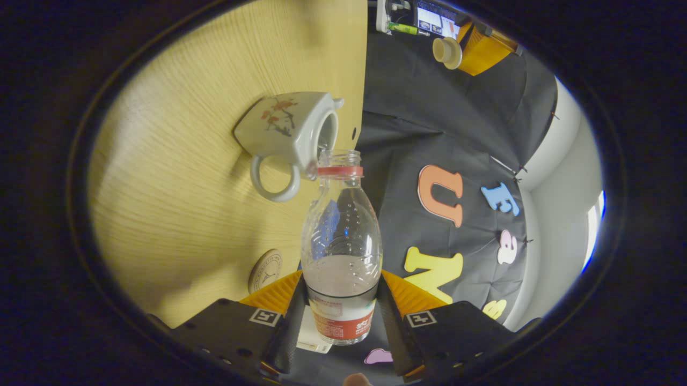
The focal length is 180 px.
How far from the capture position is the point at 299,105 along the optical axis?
12.0cm

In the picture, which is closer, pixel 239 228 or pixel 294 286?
pixel 294 286

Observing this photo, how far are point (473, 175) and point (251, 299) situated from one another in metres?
1.190

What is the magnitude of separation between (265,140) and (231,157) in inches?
2.21

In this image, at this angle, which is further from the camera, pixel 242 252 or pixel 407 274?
pixel 407 274

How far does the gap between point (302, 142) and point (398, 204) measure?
653 millimetres

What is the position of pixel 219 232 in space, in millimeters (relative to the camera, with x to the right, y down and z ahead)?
(-138, 45, 148)

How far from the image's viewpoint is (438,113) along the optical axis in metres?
0.830

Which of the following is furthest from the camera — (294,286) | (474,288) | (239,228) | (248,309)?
(474,288)

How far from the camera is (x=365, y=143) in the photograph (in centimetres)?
90.5

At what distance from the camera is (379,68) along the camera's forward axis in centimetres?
65.4

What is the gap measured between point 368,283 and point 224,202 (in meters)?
0.164

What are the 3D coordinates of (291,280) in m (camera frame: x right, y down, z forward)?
(-0.042, 0.075, 0.115)

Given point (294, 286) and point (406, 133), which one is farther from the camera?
point (406, 133)

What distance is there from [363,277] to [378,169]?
0.733 metres

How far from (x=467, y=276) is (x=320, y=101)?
918 millimetres

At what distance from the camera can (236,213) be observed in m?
0.175

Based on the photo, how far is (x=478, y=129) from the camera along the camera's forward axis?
31.05 inches

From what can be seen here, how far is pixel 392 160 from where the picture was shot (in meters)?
0.819

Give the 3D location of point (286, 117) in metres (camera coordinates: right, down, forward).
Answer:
(-0.046, -0.071, 0.116)

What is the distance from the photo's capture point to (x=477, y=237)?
68.0cm

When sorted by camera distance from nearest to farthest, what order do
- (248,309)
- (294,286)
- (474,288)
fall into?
(248,309), (294,286), (474,288)

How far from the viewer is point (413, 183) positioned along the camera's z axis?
76.8 cm
